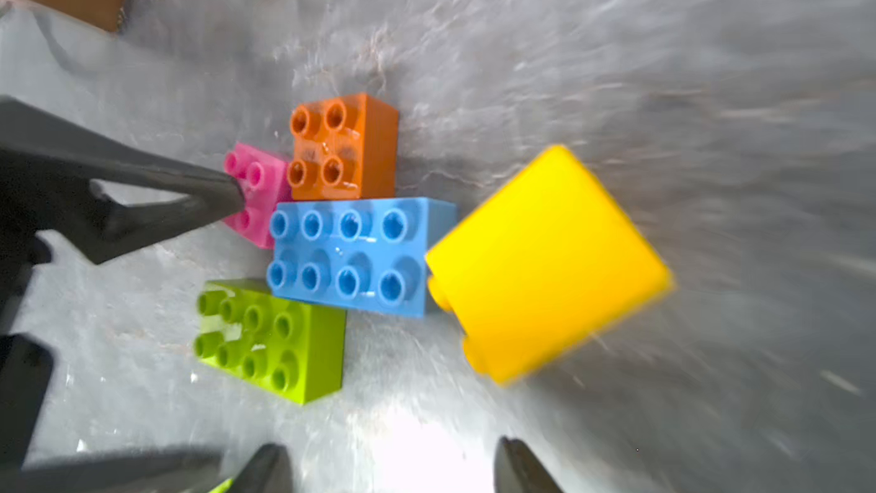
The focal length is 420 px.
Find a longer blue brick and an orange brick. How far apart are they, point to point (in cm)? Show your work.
Longer blue brick: pixel (351, 249), depth ~ 12.8 cm
Orange brick: pixel (343, 130), depth ~ 13.0 cm
Gap across the image ~ 3.5 cm
Depth gap = 13.0 - 12.8 = 0.2 cm
Distance = sqrt(gap across the image**2 + depth gap**2) = sqrt(3.5**2 + 0.2**2) = 3.5 cm
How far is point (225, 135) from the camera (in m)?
0.205
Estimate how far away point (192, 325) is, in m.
0.212
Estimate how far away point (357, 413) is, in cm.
14.9
